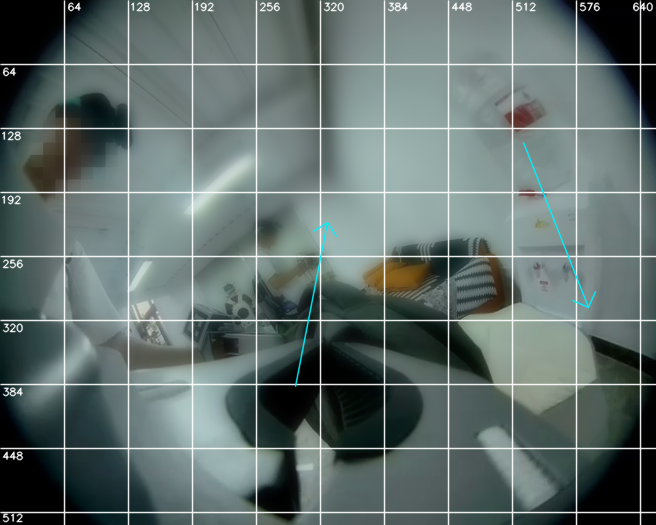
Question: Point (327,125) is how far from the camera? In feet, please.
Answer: 5.7 ft

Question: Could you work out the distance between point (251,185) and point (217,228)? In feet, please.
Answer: 4.2 ft

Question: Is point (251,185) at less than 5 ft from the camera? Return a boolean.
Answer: false

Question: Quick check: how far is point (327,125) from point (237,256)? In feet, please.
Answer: 10.5 ft

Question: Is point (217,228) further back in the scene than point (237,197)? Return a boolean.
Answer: true

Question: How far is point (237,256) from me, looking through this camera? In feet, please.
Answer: 10.9 ft

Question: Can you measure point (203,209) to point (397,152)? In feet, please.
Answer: 9.4 ft

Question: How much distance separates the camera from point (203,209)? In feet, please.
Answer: 6.9 ft

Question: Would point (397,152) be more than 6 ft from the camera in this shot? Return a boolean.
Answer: false

